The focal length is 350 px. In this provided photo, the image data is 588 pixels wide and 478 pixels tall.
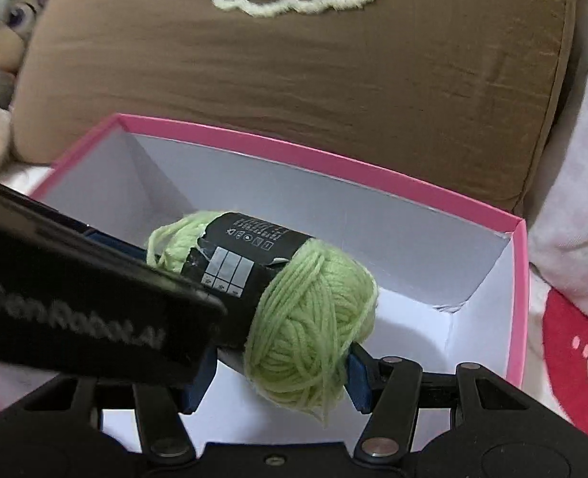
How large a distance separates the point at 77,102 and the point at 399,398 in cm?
38.6

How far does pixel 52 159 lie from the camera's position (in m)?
0.36

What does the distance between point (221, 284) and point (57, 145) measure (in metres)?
0.36

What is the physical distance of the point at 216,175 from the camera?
0.24 meters

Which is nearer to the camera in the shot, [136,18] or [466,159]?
[466,159]

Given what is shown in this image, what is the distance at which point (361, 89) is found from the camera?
21.5 centimetres

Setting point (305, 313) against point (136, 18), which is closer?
point (305, 313)

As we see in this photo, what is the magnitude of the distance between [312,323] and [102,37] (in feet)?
1.11

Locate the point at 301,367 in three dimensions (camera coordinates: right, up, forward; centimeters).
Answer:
(0.3, -4.3, 11.4)

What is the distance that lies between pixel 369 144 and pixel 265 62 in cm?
9.3

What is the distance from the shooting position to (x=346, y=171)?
196 millimetres

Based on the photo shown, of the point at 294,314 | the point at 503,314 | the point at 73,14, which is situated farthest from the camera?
the point at 73,14

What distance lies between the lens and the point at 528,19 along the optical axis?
155 millimetres

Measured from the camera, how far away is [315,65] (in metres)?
0.22

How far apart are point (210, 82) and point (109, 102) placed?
12.0cm

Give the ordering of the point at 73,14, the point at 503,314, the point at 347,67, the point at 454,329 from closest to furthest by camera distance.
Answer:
the point at 503,314 → the point at 347,67 → the point at 454,329 → the point at 73,14

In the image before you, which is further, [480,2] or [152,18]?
[152,18]

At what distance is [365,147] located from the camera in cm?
23.4

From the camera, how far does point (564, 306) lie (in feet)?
0.81

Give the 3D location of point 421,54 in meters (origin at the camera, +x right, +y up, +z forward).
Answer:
(0.079, 0.115, 0.189)

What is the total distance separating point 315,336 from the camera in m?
0.11

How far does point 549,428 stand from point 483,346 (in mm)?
127

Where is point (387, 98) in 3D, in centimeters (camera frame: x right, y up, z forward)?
(6.0, 9.1, 21.2)
